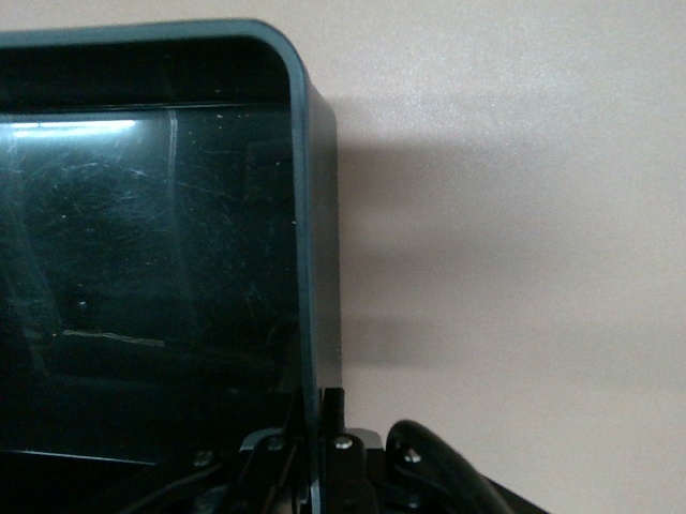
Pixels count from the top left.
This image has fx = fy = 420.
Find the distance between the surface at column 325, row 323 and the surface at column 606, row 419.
approx. 168 millimeters
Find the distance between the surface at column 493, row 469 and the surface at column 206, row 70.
approx. 244 millimeters
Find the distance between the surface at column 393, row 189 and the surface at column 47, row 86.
approx. 145 millimeters
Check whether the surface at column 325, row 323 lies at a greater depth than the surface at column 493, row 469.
no
